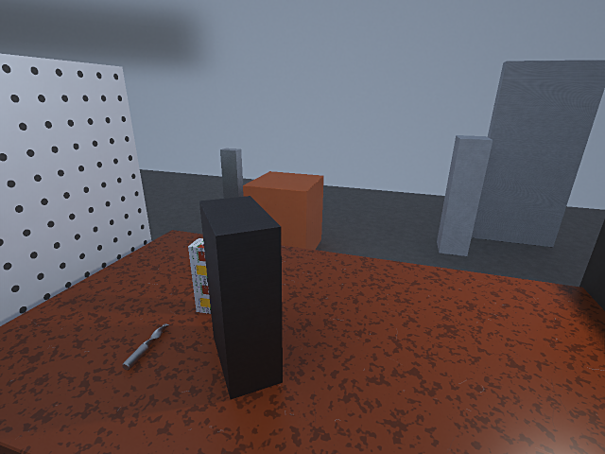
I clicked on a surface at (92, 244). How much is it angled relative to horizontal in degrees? 90°
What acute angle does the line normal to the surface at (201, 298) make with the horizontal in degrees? 0°
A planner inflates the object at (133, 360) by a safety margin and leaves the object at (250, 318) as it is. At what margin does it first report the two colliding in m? 0.080m
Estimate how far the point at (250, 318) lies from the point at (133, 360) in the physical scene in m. 0.212m
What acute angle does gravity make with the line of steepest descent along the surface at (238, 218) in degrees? 90°
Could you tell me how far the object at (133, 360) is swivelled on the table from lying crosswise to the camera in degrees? 77°
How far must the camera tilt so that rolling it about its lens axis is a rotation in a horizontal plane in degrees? 68°
